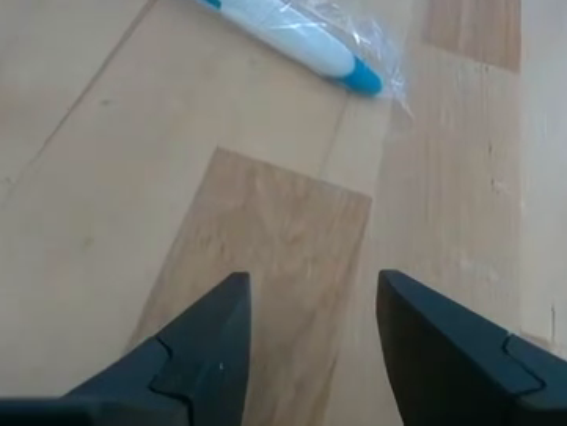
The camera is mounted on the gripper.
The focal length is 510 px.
Checking: how far is the spot at [330, 233] from my camera right now? Use a full sentence.
From the look of it, the spot at [330, 233] is 5.4 in from the camera.

How far is the spot at [137, 16] from where the picture was taken? Use a full sentence.
Looking through the camera, the spot at [137, 16] is about 6.6 in away.

Okay, the spot at [255, 0] versus the spot at [47, 368]: which one's closer to the camera? Use a full sentence.
Out of the spot at [255, 0] and the spot at [47, 368], closest to the camera is the spot at [47, 368].

Next, the distance between the spot at [374, 156] and the spot at [330, 233]. Use a full sentence.
The 3D distance between the spot at [374, 156] and the spot at [330, 233] comes to 1.2 in.

Say how far the spot at [137, 16] is from the spot at [168, 220]. Use a full sentence.
The distance from the spot at [137, 16] to the spot at [168, 220] is 3.1 in.

